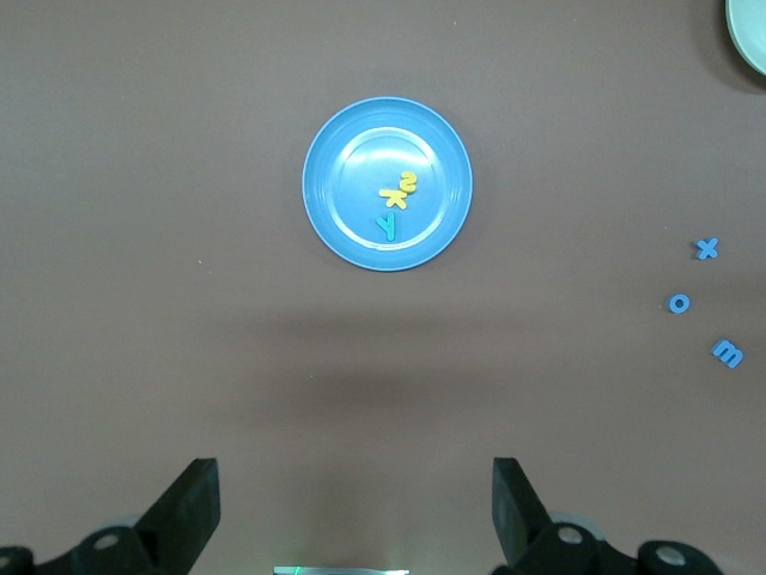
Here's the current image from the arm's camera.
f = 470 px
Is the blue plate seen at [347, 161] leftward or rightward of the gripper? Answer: Left.
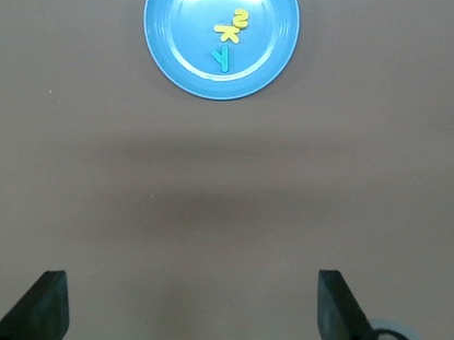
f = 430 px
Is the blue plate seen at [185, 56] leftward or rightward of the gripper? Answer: Left.
